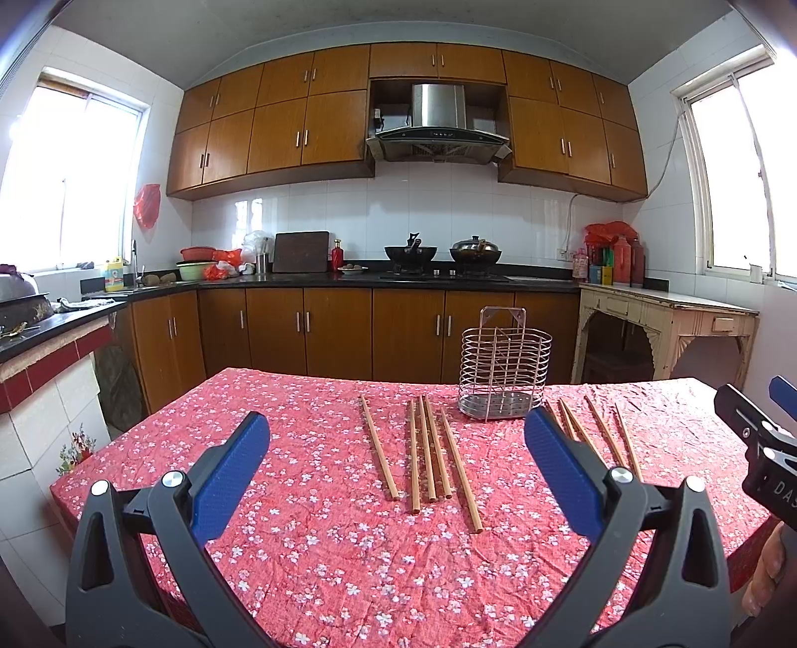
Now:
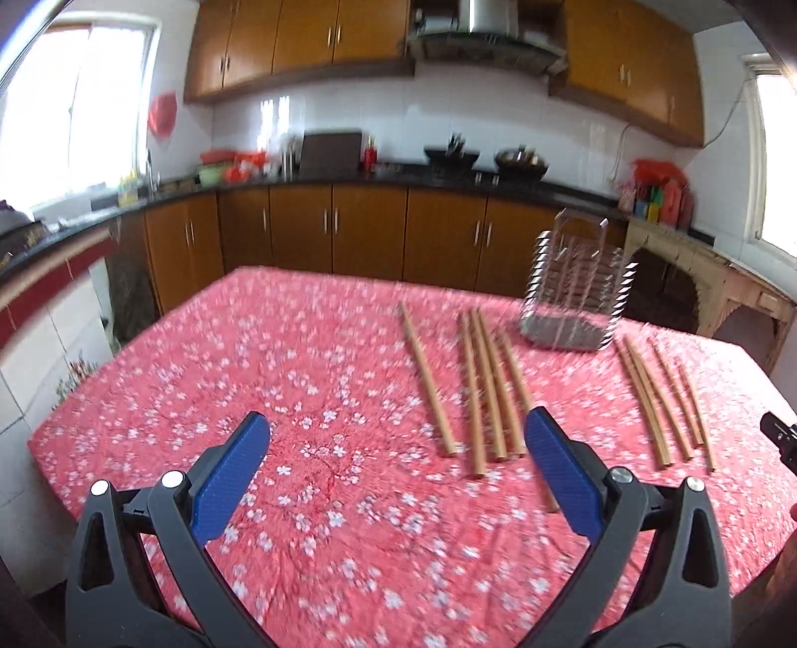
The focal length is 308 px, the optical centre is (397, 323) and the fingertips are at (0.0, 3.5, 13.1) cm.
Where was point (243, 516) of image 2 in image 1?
[246, 540]
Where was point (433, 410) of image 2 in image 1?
[382, 471]
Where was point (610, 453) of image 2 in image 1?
[531, 491]
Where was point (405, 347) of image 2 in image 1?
[363, 429]
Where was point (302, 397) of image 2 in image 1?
[286, 466]
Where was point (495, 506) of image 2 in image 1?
[428, 530]
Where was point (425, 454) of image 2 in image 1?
[376, 499]
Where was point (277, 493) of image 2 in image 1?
[270, 525]
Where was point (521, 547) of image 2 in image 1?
[449, 556]
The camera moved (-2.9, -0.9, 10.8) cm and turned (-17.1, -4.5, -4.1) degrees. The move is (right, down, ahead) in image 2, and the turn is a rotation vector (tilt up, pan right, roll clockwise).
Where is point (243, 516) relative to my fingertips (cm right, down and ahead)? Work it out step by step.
In image 1: (246, 540)
Lens distortion: too large to triangulate
Estimated depth ≈ 15.6 cm
Right of the camera ≈ -10.2 cm
Down from the camera ≈ 12.8 cm
From the fingertips = (right, down, depth) − fingertips = (-10.2, 12.8, 15.6) − (0.0, 3.5, 13.1) = (-10.2, 9.3, 2.5) cm
Between the fingers? no
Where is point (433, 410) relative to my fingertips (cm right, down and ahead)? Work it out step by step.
In image 1: (382, 471)
Lens distortion: too large to triangulate
Estimated depth ≈ 26.1 cm
Right of the camera ≈ 3.1 cm
Down from the camera ≈ 7.6 cm
From the fingertips = (right, down, depth) − fingertips = (3.1, 7.6, 26.1) − (0.0, 3.5, 13.1) = (3.1, 4.1, 13.0) cm
Between the fingers? no
